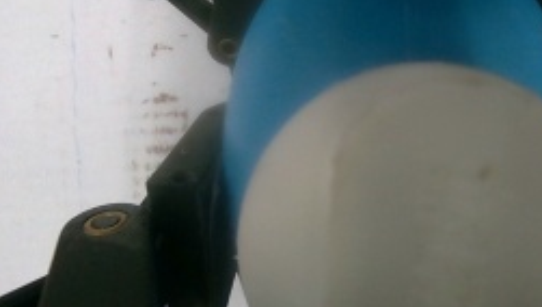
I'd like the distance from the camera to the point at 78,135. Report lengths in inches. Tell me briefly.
Approximately 13.3 inches.
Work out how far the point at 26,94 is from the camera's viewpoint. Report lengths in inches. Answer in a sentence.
I'd say 13.3 inches.
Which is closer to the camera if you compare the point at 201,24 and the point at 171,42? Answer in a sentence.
Pretty sure it's the point at 201,24.
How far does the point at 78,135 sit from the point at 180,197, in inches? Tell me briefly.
Around 11.2 inches, point to point.
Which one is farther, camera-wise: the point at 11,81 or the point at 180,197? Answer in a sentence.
The point at 11,81 is further away.
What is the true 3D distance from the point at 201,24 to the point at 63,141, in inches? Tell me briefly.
About 10.5 inches, straight-line.
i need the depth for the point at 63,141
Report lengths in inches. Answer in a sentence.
I'd estimate 13.4 inches.
